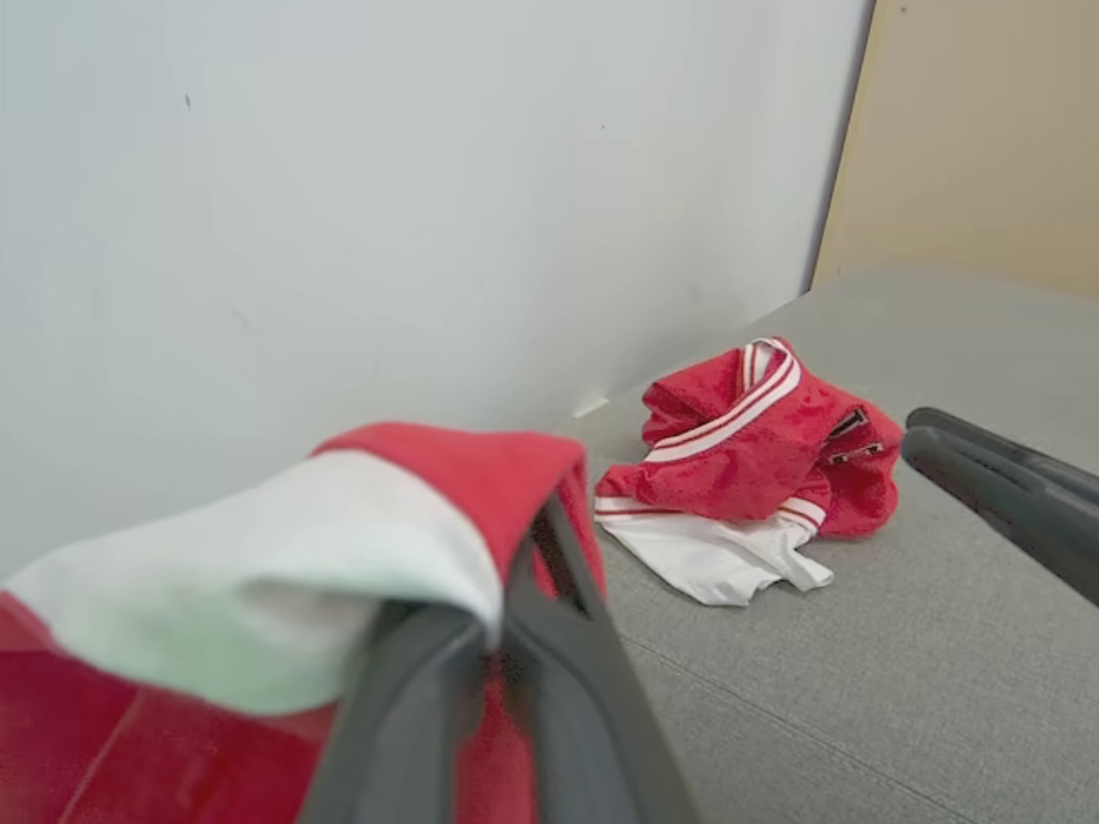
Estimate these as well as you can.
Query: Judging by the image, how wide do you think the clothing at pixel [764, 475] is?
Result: 16.4 centimetres
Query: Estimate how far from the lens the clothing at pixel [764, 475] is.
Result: 52.0 centimetres
